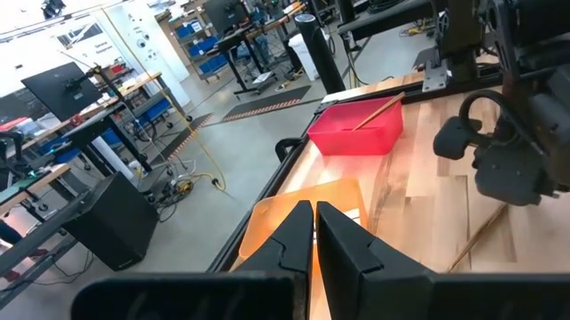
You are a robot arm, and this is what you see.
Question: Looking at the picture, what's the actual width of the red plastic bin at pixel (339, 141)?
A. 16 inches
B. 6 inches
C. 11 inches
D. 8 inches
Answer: D

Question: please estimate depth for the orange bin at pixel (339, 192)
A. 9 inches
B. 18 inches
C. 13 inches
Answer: B

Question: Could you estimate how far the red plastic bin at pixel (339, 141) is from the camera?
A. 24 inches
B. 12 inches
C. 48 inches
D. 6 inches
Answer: A

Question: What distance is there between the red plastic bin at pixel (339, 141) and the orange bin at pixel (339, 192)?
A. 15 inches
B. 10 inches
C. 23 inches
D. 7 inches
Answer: D

